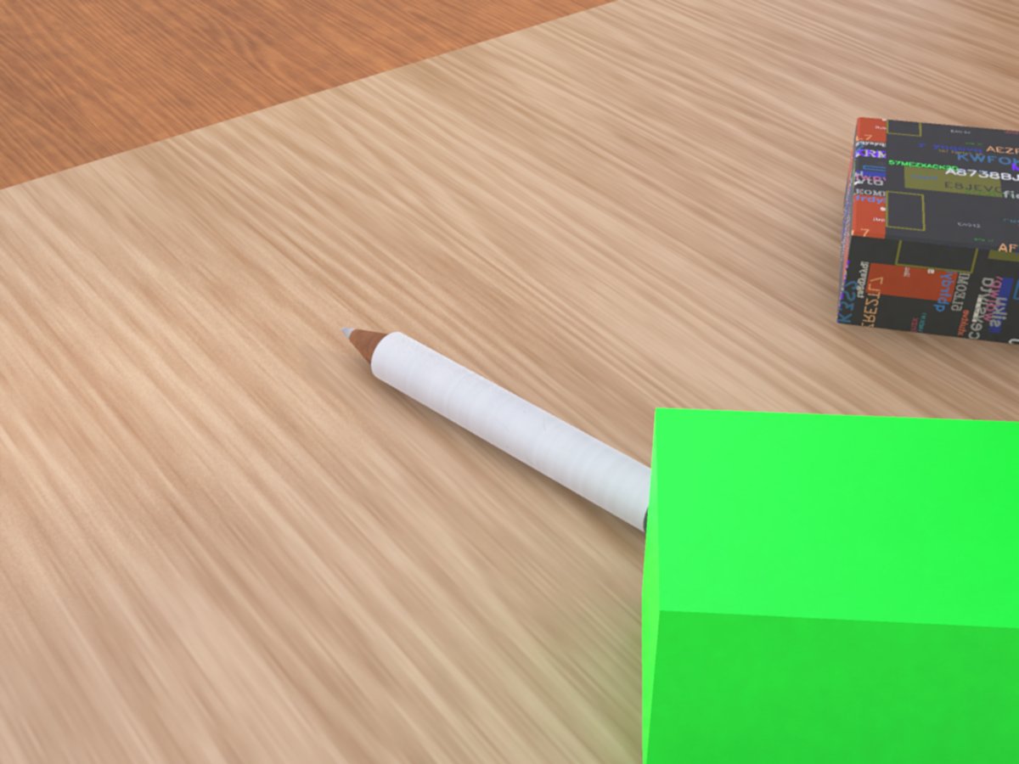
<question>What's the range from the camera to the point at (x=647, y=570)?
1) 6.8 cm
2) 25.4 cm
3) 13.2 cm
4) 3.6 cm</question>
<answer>2</answer>
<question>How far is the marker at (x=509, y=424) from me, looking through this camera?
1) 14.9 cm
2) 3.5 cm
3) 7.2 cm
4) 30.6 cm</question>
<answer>4</answer>
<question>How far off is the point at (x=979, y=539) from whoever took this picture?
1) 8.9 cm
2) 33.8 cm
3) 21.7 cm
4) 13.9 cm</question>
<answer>3</answer>
